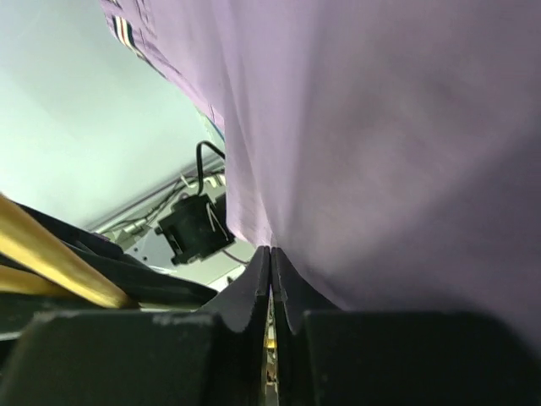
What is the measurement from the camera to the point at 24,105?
53.0 centimetres

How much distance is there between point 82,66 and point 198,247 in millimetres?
361

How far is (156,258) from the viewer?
44.4cm

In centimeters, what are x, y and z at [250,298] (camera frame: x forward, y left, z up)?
(8.5, 0.6, -2.4)

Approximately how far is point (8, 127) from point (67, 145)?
9.5 cm

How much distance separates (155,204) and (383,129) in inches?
32.51

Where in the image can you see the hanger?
[51, 252]

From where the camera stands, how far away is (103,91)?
0.580 meters

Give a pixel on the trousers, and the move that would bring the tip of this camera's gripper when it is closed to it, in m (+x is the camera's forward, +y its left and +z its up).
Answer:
(380,127), offset (-0.072, -0.027, 0.038)

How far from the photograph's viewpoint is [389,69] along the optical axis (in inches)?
2.66

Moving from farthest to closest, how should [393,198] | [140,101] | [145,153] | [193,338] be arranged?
[145,153] → [140,101] → [393,198] → [193,338]

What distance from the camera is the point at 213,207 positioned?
47.0 centimetres

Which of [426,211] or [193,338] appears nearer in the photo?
[193,338]

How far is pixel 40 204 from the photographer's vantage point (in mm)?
692

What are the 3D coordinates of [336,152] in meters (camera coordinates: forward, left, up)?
(0.097, -0.018, 0.016)

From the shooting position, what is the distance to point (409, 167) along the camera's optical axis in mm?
74

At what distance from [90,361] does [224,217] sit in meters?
0.450

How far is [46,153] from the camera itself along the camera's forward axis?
2.008 ft

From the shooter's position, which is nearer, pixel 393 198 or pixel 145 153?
pixel 393 198
